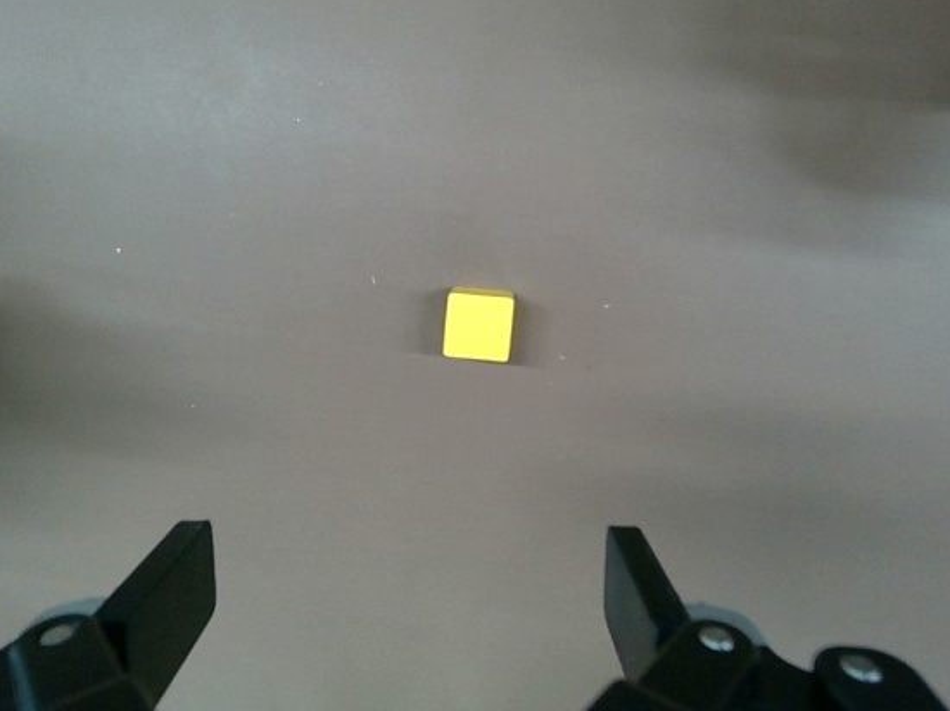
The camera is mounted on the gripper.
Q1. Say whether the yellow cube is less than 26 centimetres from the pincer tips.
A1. no

